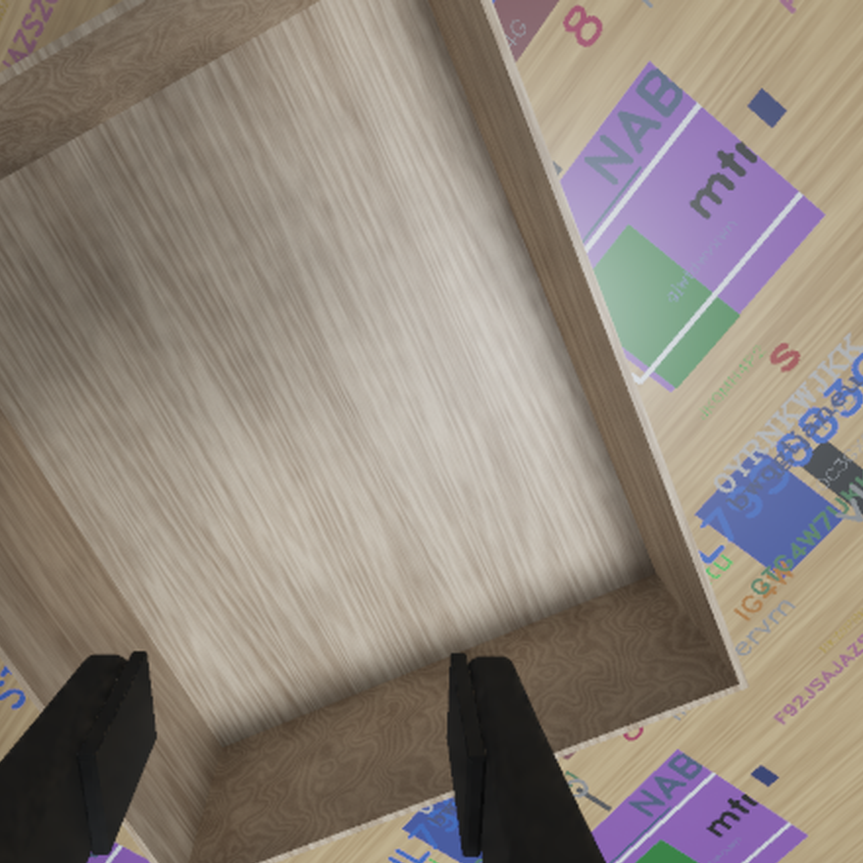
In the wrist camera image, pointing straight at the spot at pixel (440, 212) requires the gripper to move up.
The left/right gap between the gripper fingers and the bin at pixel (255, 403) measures 1.1 in left.
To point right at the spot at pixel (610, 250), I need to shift 3.2 in right and 1.9 in up.
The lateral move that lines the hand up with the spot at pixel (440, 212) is 1.2 in right.
